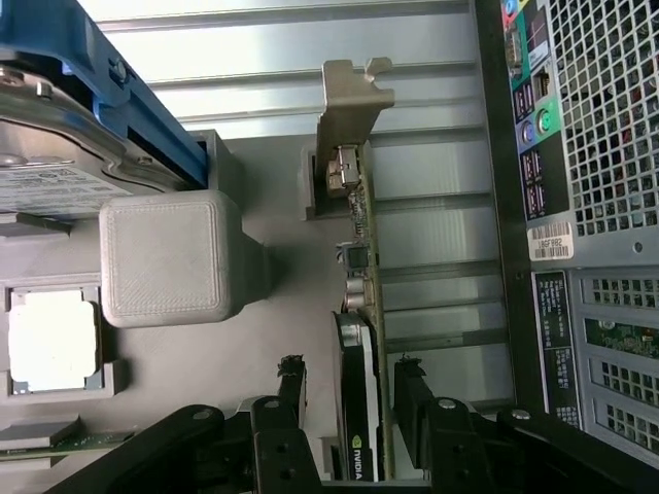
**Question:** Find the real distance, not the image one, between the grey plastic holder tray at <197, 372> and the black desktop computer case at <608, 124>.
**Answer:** 22.2 cm

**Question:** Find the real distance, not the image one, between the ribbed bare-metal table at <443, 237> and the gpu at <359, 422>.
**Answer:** 12.4 cm

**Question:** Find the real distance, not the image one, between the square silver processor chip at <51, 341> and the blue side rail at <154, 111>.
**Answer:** 14.3 cm

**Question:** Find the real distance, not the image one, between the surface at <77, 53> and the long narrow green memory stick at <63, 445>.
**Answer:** 19.0 cm

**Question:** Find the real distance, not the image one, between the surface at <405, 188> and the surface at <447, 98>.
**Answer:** 6.0 cm

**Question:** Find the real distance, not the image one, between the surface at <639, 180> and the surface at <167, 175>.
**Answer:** 17.3 cm

